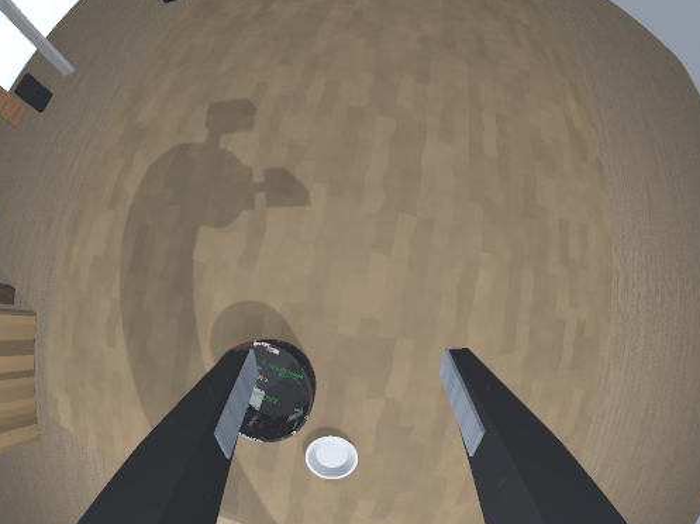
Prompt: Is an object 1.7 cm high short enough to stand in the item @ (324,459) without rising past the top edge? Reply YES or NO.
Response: NO

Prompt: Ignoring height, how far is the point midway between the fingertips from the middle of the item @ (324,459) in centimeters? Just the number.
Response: 14.3

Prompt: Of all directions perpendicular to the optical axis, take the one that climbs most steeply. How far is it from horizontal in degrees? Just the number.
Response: 10

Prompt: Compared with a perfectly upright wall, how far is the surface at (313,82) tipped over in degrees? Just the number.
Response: 90

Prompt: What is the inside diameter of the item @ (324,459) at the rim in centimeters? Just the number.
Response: 5.0

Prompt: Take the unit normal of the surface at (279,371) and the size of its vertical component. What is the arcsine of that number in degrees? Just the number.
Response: 90

